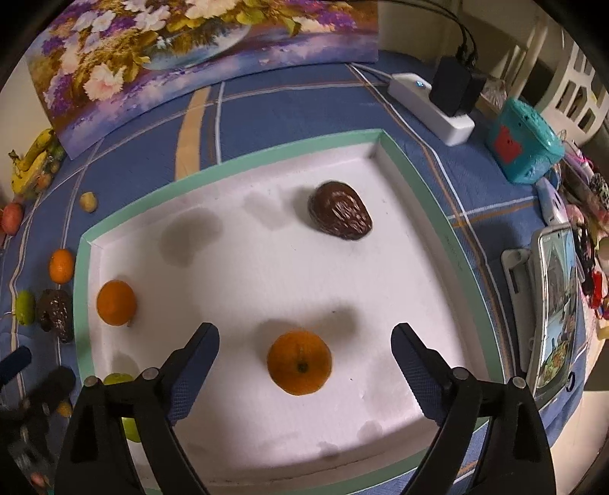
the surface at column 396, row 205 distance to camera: 17 centimetres
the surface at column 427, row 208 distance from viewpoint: 15 centimetres
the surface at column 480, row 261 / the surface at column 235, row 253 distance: 19 centimetres
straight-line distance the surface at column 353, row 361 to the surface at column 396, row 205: 12 centimetres
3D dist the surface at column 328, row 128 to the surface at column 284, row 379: 21 centimetres
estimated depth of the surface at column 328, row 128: 20 centimetres
